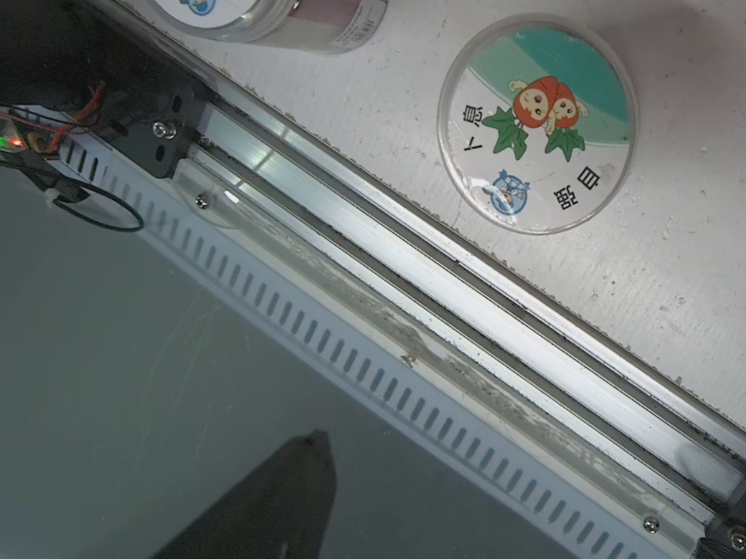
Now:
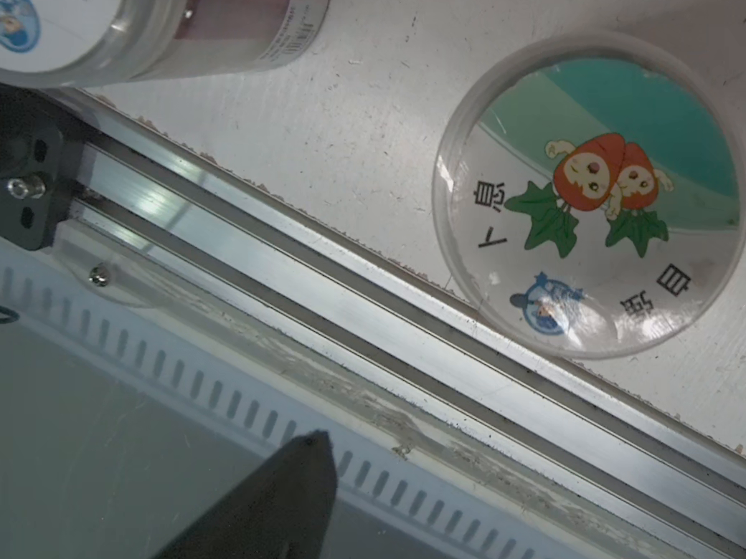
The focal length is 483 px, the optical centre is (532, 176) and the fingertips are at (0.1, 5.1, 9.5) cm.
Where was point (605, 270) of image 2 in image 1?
[544, 170]
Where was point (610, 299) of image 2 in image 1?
[546, 191]
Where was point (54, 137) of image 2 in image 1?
[188, 95]
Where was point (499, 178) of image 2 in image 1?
[479, 103]
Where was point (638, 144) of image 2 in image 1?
[566, 84]
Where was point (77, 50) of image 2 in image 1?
[234, 15]
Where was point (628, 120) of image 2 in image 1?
[560, 69]
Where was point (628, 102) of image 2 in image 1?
[560, 57]
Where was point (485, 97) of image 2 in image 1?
[473, 51]
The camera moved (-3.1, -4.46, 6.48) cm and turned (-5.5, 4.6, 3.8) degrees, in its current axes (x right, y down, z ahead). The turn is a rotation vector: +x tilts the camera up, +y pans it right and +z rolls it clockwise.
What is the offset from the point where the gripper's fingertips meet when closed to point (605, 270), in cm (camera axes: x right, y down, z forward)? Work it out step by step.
In image 1: (544, 170)
Lens distortion: small
Corrected for the turn = (544, 170) rotated by (5.5, -4.6, -3.8) degrees = (503, 124)
Shift in y = 124 - 270 = -146 px
Pixels from centre = 124 - 176 = -52 px
Depth = (focal length * move down - pixels from centre * move ahead) / shift = (483 * (-4.46) - (-52) * 6.48) / (-146) = (-2154.18 - (-336.96)) / (-146) = -1817.22 / (-146) = 12.4 cm
Right of the camera = (x - centre x) * depth / focal length = (605 - 532) * 12.4 / 483 = 1.9 cm
Down from the camera = (y - centre y) * depth / focal length = (270 - 176) * 12.4 / 483 = 2.4 cm
Offset = (right, down, depth) - fingertips = (1.9, 2.4, 12.4) - (0.1, 5.1, 9.5) = (1.8, -2.7, 2.9) cm
Between the fingers? no
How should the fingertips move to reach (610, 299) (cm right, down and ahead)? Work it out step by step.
In image 1: (546, 191)
Lens distortion: small
Corrected for the turn = (546, 191) rotated by (5.5, -4.6, -3.8) degrees = (507, 145)
Shift in y = 145 - 299 = -154 px
Pixels from centre = 145 - 176 = -31 px
Depth = (focal length * move down - pixels from centre * move ahead) / shift = (483 * (-4.46) - (-31) * 6.48) / (-154) = (-2154.18 - (-200.88)) / (-154) = -1953.3 / (-154) = 12.7 cm
Right of the camera ~ 2.0 cm
Down from the camera ~ 3.0 cm
Offset = (right, down, depth) - fingertips = (2.0, 3.0, 12.7) - (0.1, 5.1, 9.5) = (1.9, -2.1, 3.2) cm
Between the fingers? no
